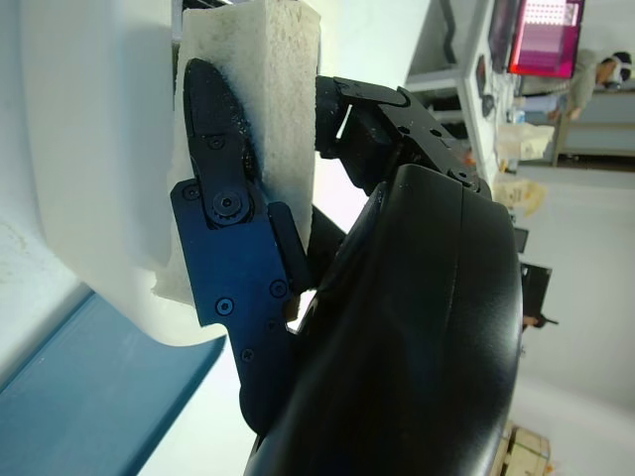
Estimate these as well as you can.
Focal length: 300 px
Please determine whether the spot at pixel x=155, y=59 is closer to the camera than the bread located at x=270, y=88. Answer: Nope.
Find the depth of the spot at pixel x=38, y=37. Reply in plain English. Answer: Its depth is about 15.6 centimeters.
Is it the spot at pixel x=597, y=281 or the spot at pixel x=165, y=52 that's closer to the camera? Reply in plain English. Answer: The spot at pixel x=165, y=52 is closer to the camera.
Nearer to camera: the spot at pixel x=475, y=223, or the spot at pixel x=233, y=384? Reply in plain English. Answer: The spot at pixel x=475, y=223 sits closer.
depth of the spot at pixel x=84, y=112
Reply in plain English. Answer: 12.0 centimeters or so.
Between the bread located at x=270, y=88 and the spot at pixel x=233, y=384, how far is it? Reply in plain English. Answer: Roughly 39.4 centimeters in a straight line.
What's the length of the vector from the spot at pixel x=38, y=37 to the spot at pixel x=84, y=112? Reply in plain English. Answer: approx 8.8 centimeters
